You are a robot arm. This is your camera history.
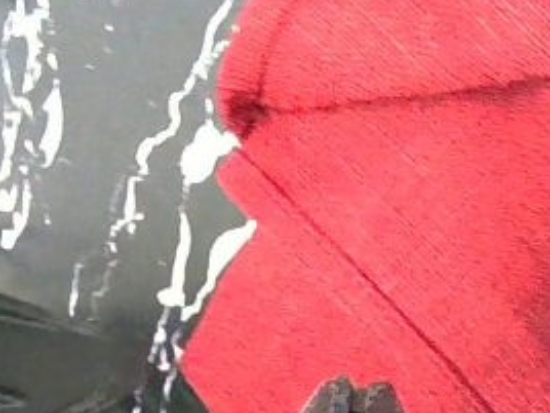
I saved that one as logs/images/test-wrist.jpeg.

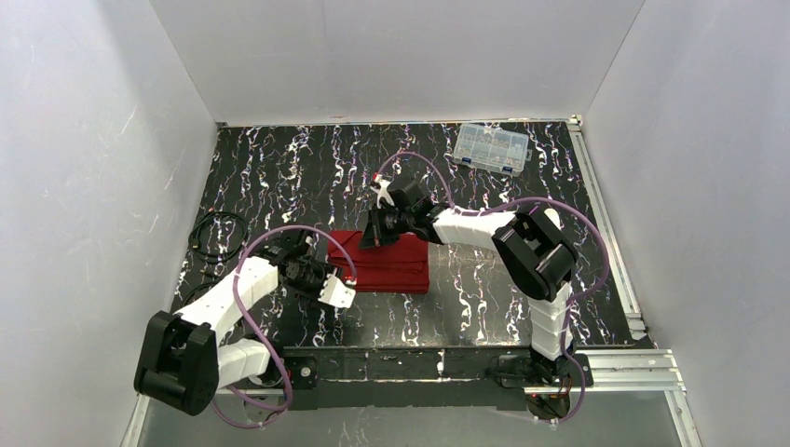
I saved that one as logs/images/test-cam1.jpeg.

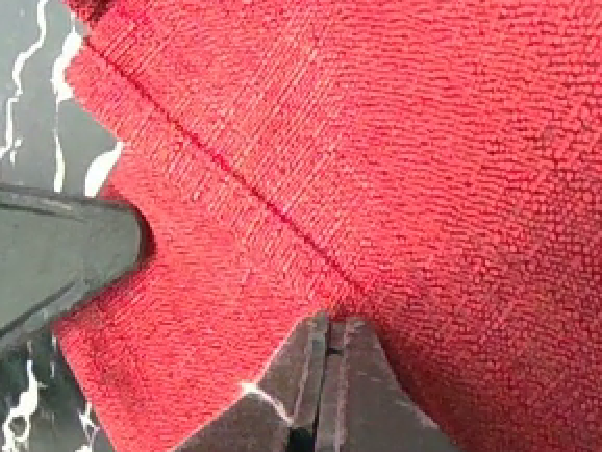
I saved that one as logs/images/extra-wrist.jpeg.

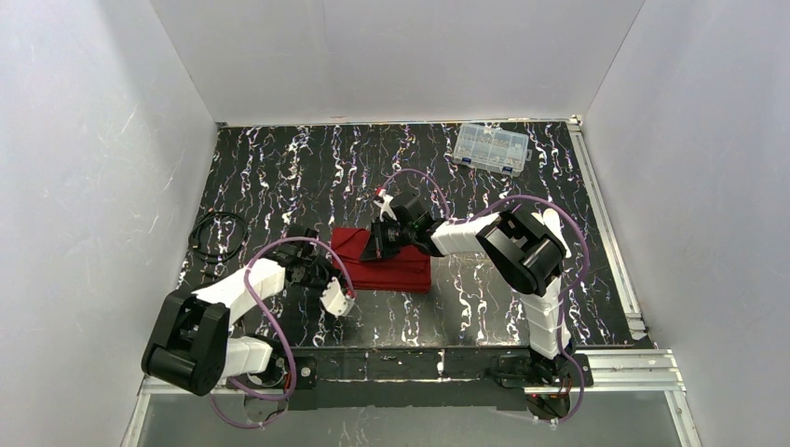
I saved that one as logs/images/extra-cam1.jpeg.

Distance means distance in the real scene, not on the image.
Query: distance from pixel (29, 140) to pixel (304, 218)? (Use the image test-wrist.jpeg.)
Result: 0.170 metres.
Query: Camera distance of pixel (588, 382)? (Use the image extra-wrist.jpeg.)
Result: 0.119 metres.
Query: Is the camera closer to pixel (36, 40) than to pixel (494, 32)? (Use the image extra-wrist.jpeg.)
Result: No.
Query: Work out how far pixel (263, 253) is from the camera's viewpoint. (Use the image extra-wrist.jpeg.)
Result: 0.164 metres.
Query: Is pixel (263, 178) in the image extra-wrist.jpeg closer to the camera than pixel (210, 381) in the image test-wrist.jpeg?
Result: Yes.
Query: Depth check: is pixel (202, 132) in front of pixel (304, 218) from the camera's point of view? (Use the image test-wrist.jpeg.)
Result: No.
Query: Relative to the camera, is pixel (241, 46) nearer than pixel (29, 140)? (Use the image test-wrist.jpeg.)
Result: Yes.
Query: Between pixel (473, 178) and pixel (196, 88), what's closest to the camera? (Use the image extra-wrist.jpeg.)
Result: Pixel (473, 178).
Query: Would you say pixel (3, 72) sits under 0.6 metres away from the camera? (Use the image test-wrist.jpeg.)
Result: Yes.
